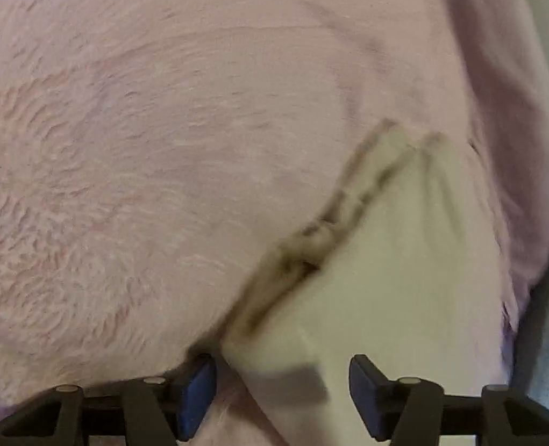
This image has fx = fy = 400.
Find which of pixel <196, 345> and pixel <532, 178> lies farther from the camera.
(A) pixel <532, 178> (B) pixel <196, 345>
A
Given pixel <186, 394> and pixel <151, 418>, return the one farther from the camera.
(A) pixel <186, 394> (B) pixel <151, 418>
A
Need to know if pixel <383, 168> is further from the camera than pixel <507, 418>.
(A) No (B) Yes
B
From where this photo was taken, how far away is pixel <541, 188>?
(A) 92.4 centimeters (B) 45.0 centimeters
B
